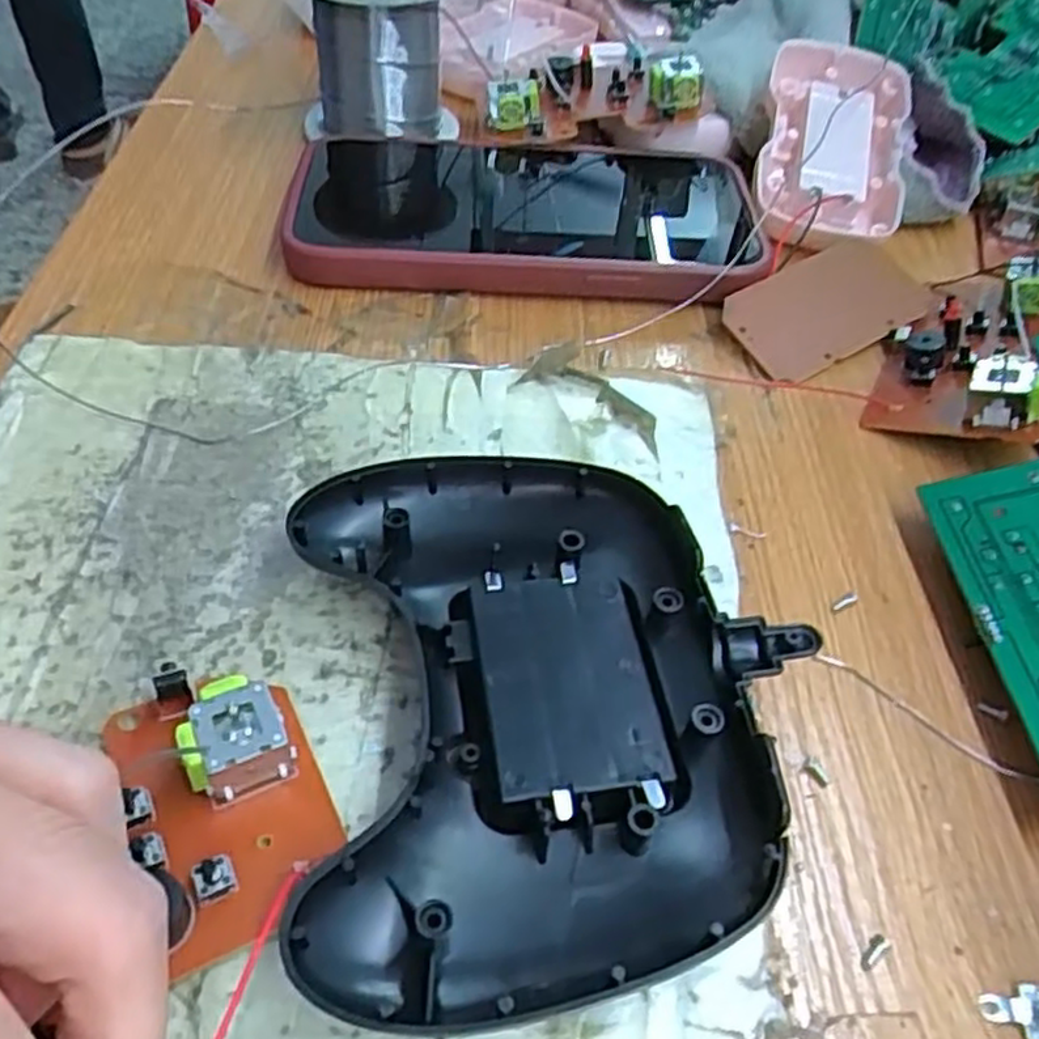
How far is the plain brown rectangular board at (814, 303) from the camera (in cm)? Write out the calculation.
Endpoints: (744, 350), (903, 268)
Real span: about 6.0 cm
Span in pixels = sqrt((903 - 744)^2 + (350 - 268)^2) = 179 px
Focal length: about 880 px
Distance = focal length * real span / span in pixels = 880 * 6.0 / 179 = 29.5 cm
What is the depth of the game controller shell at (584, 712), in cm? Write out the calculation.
Endpoints: (536, 457), (536, 1019)
Real span: about 12.0 cm
Span in pixels = 1019 - 457 = 562 px
Distance = focal length * real span / span in pixels = 880 * 12.0 / 562 = 18.8 cm
